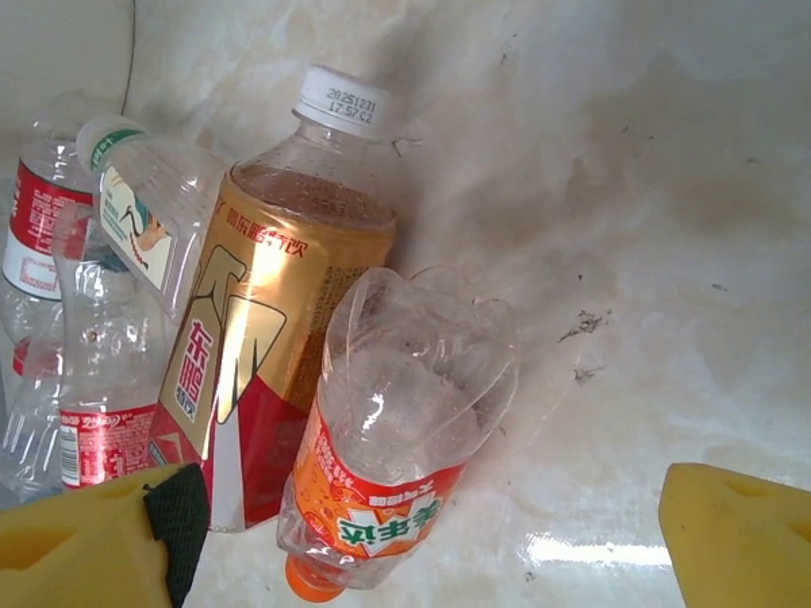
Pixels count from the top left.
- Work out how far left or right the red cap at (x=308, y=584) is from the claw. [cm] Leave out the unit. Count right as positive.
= -4.9
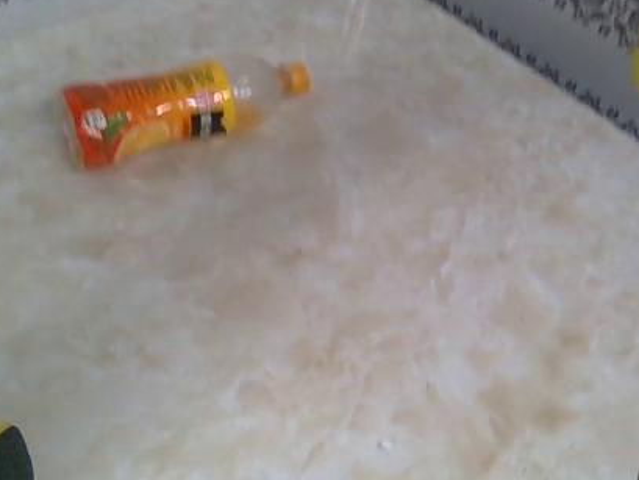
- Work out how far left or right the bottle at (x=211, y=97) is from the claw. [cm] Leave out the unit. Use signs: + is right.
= -9.5
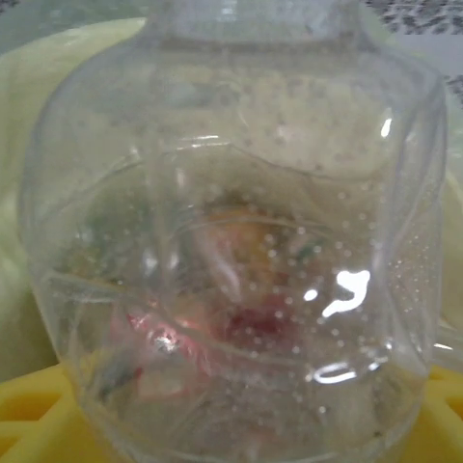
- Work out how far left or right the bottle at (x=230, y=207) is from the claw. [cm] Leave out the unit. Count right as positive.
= -1.0
